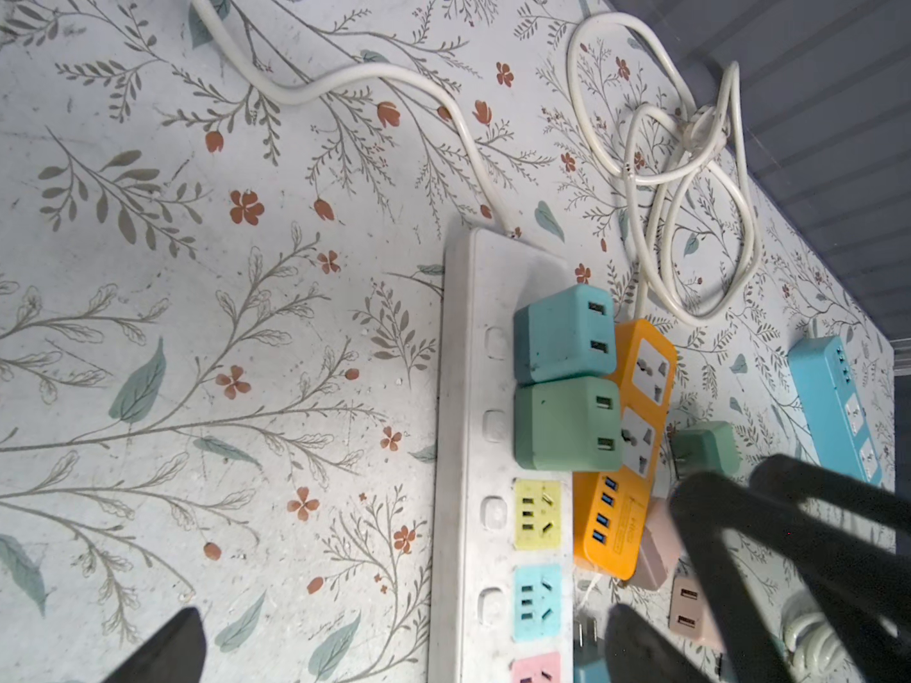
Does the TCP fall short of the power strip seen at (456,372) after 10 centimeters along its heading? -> Yes.
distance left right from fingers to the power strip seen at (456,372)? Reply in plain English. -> The lateral offset of the power strip seen at (456,372) from the gripper fingertips is 2.9 centimeters right.
